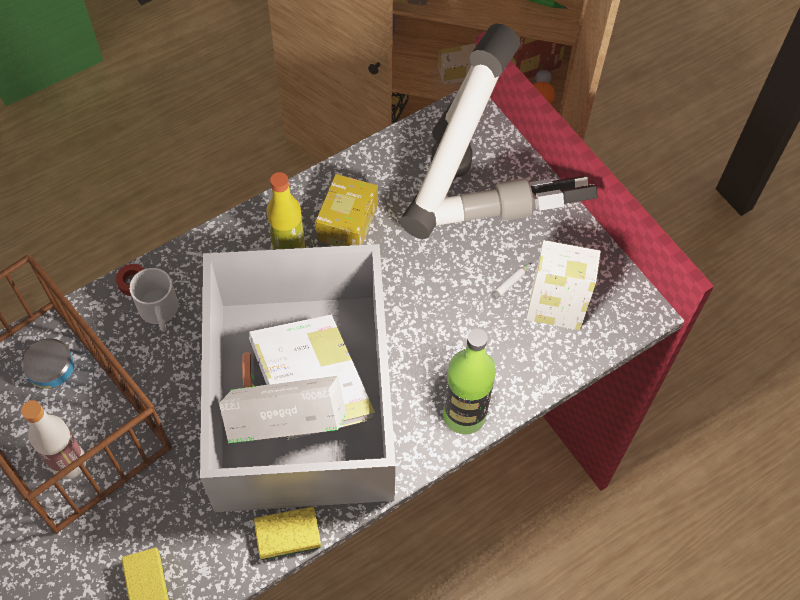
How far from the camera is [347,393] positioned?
185.5cm

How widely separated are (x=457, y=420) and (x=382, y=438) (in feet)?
0.45

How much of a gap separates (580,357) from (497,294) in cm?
18.9

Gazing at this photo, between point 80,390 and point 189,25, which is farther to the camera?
point 189,25

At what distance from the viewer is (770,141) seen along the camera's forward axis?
2.98 metres

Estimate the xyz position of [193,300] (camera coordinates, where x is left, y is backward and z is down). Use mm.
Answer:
(378, -2062, 1)

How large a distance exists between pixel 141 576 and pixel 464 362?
617mm

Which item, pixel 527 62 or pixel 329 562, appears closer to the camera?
pixel 329 562

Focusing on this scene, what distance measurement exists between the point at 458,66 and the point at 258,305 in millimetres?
1238

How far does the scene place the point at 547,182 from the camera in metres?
2.07

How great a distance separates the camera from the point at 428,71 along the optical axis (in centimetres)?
310.8

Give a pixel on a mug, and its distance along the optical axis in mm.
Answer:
(154, 296), 2061 mm

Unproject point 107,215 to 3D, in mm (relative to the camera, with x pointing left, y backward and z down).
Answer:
(843, -3247, -244)

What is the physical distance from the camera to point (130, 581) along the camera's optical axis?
178.7cm

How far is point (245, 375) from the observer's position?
190.7cm

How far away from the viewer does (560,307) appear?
78.15 inches

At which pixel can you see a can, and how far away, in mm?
(47,363), 1960 mm

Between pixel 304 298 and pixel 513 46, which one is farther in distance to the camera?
pixel 304 298

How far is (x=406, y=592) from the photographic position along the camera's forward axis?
108.02 inches
